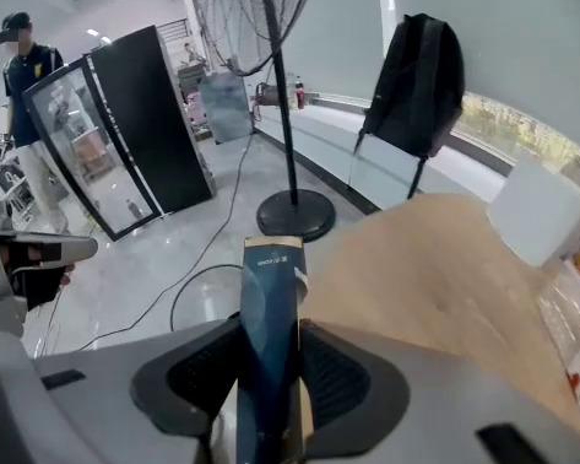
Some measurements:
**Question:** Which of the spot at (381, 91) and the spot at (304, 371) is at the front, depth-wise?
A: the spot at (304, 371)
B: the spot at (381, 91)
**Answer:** A

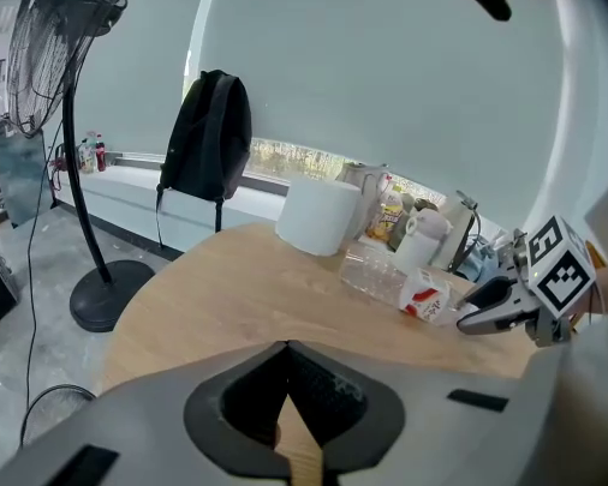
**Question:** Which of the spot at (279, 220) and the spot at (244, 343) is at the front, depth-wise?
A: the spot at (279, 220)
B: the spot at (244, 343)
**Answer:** B

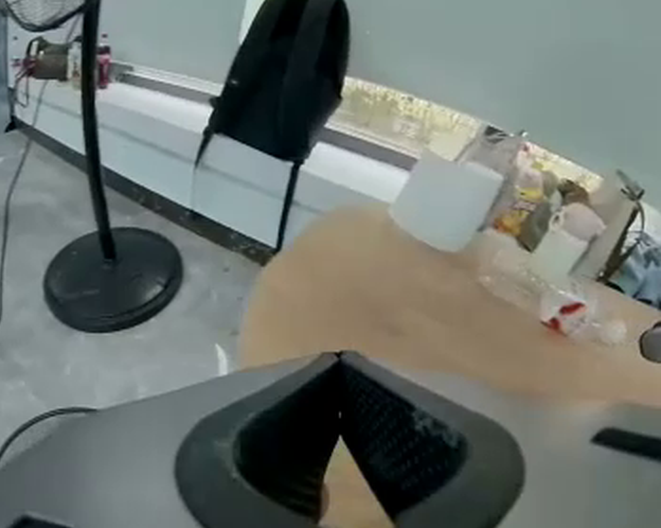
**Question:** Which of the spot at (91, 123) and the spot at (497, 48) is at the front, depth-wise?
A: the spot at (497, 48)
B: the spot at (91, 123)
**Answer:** B

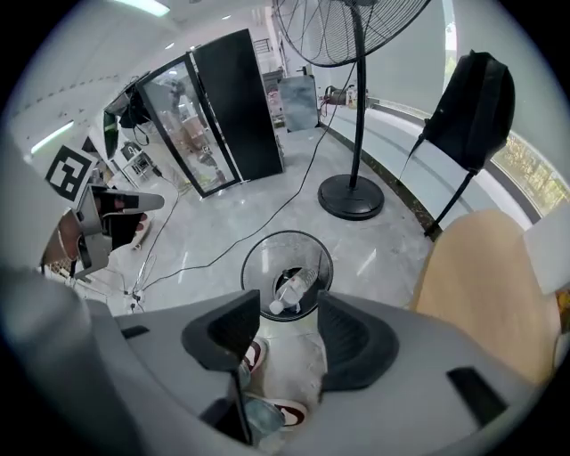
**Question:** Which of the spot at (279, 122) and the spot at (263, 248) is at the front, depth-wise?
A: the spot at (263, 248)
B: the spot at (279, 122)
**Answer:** A

